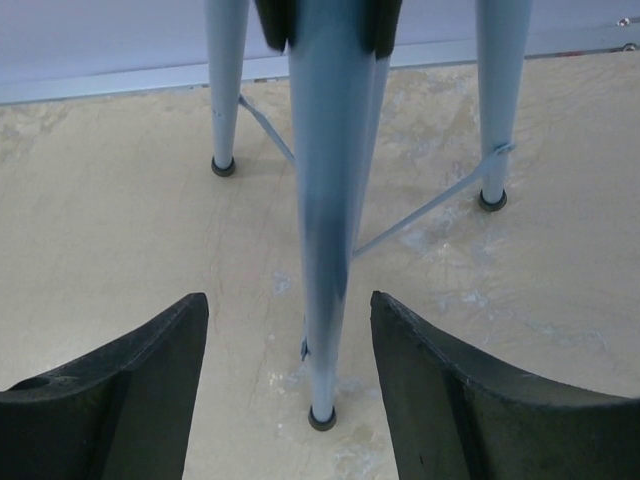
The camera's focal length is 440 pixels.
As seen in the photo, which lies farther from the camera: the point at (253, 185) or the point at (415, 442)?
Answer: the point at (253, 185)
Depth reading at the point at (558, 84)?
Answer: about 37.3 cm
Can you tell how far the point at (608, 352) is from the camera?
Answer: about 32.2 cm
